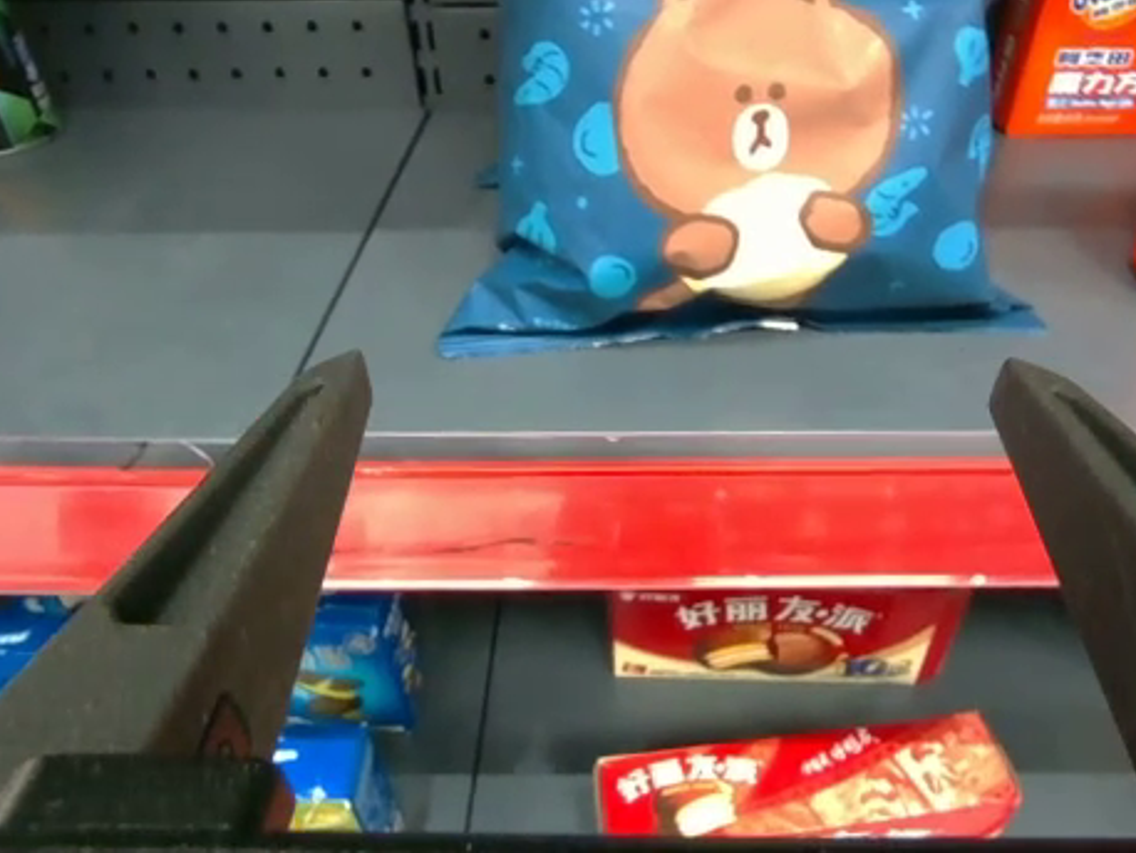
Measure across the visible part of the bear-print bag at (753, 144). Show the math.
Physical size: about 16.4 cm
Edge pixels: (499, 157), (990, 132)
Size in pixels = sqrt((990 - 499)^2 + (157 - 132)^2) = 492 px
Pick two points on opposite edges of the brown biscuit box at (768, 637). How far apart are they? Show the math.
Physical size: about 27.0 cm
Edge pixels: (613, 637), (953, 637)
Size in pixels = 953 - 613 = 340 px
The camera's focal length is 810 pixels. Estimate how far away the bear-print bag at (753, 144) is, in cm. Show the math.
Depth = focal length * physical size / size in pixels = 810 * 16.4 / 492 = 27.0 cm
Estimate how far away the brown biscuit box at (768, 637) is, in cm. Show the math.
Depth = focal length * physical size / size in pixels = 810 * 27.0 / 340 = 64.3 cm
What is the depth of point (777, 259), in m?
0.271
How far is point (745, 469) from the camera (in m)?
0.248
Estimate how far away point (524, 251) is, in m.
0.287
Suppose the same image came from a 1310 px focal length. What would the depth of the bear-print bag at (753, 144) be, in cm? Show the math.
Depth = focal length * physical size / size in pixels = 1310 * 16.4 / 492 = 43.7 cm
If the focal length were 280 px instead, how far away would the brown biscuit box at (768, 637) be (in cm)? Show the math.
Depth = focal length * physical size / size in pixels = 280 * 27.0 / 340 = 22.2 cm
